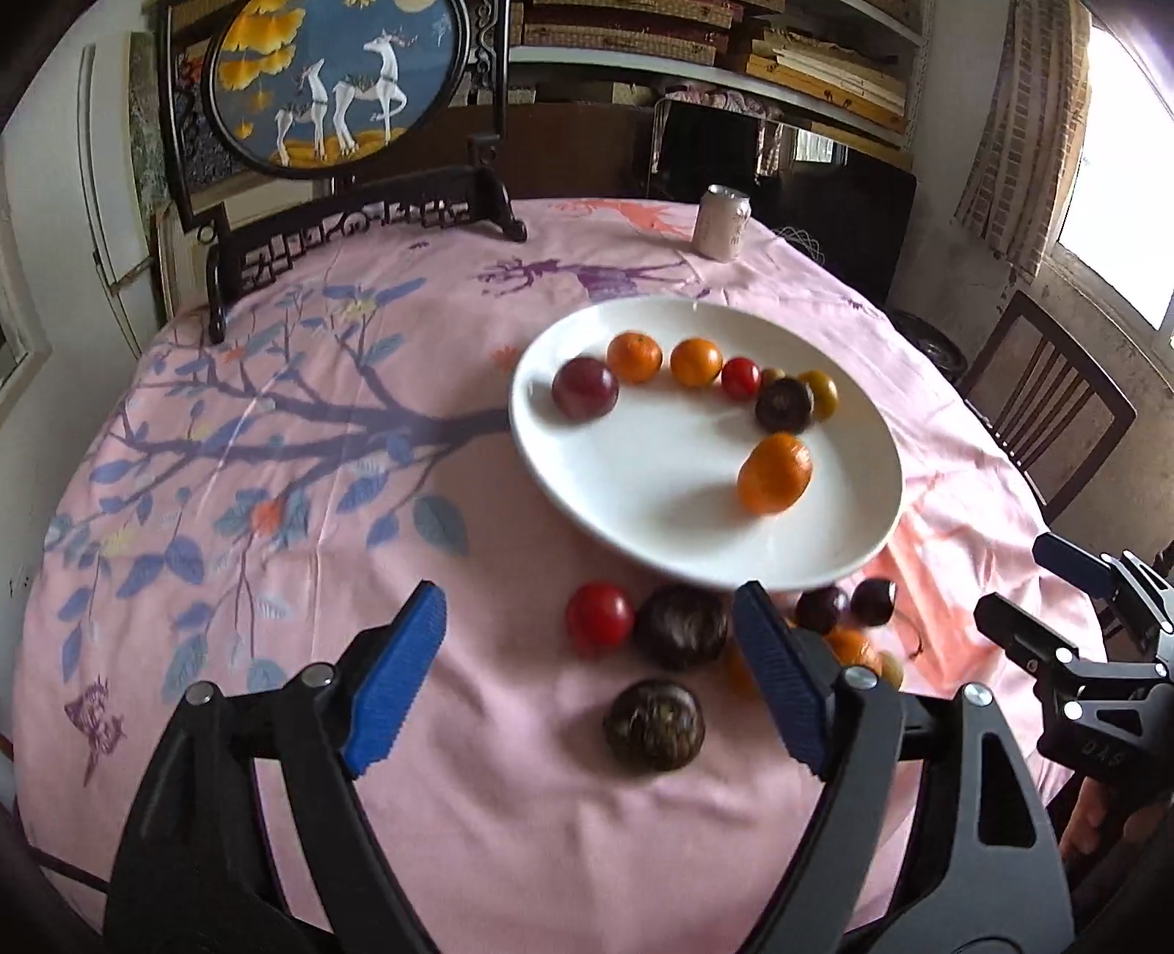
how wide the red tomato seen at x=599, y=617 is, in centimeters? 2.9 cm
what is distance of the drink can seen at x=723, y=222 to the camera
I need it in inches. 18.8 in
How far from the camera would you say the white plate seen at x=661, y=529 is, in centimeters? 23.2 cm
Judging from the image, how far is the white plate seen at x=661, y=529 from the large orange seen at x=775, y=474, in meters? 0.066 m
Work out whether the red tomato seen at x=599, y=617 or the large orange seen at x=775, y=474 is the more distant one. The large orange
